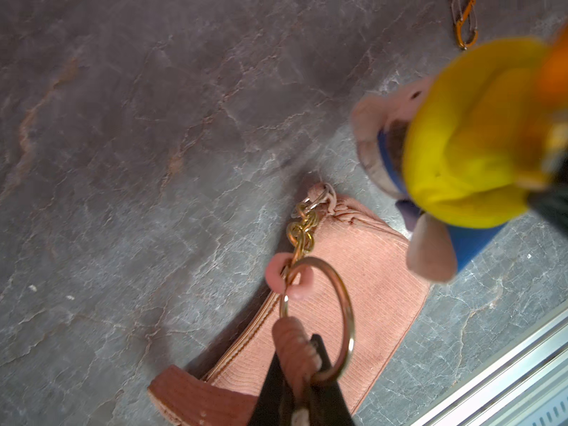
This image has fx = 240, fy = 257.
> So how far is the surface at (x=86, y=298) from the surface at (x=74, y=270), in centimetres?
2.5
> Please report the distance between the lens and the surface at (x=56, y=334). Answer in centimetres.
22.6
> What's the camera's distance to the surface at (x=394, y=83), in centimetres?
21.9
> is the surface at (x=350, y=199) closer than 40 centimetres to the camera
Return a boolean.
true
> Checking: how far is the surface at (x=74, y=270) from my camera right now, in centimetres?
22.0
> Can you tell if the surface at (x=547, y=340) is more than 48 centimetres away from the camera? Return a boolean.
false
